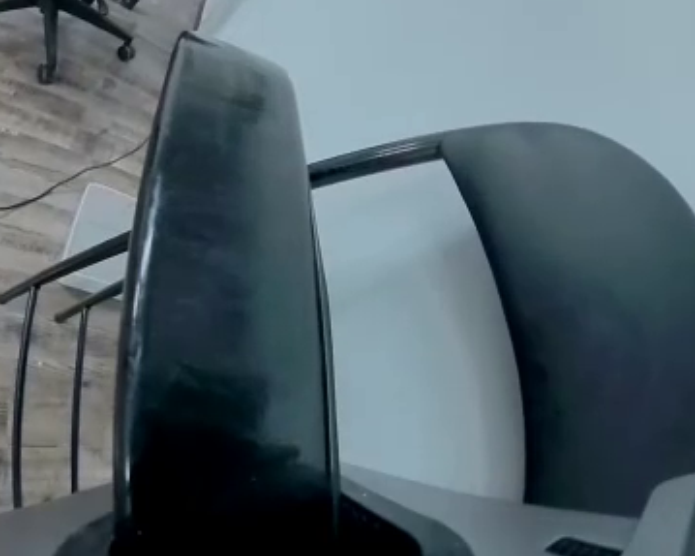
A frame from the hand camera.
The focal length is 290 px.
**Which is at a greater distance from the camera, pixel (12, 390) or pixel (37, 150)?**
pixel (37, 150)

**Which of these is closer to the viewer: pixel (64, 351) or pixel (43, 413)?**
pixel (43, 413)

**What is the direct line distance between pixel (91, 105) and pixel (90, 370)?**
84 cm

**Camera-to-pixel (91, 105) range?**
65 cm

